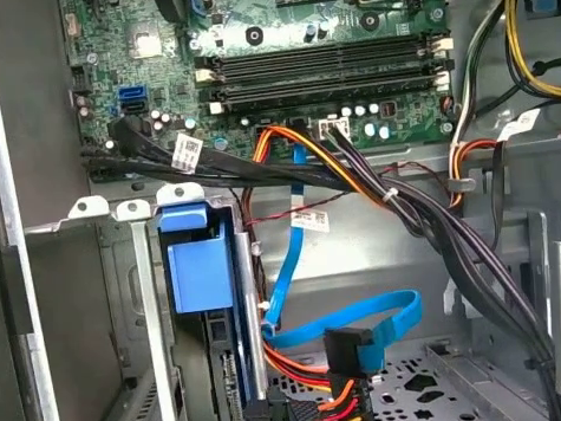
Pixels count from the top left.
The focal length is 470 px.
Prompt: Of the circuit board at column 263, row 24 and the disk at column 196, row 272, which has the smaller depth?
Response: disk

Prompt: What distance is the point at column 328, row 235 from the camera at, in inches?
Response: 13.3

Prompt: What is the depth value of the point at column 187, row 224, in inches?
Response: 6.6

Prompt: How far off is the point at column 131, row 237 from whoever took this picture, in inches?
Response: 12.6

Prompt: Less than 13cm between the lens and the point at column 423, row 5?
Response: No.

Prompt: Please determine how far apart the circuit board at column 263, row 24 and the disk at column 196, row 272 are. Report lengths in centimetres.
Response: 19.8

